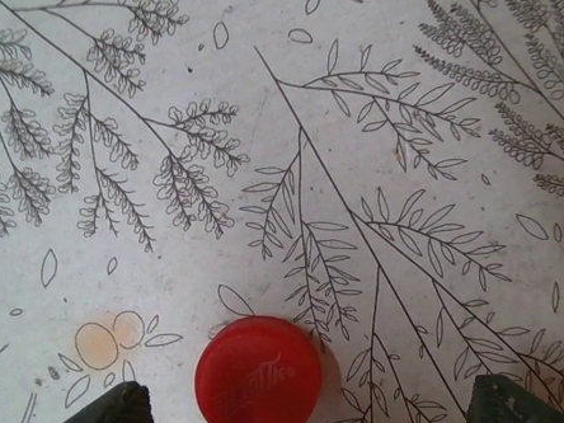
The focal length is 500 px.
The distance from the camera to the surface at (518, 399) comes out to 7.5 cm.
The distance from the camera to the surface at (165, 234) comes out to 12.9 cm.
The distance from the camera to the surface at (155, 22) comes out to 13.4 cm.
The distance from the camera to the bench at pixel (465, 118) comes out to 12.2 cm.
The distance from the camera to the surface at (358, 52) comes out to 12.7 cm.
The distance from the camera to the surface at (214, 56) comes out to 13.1 cm.
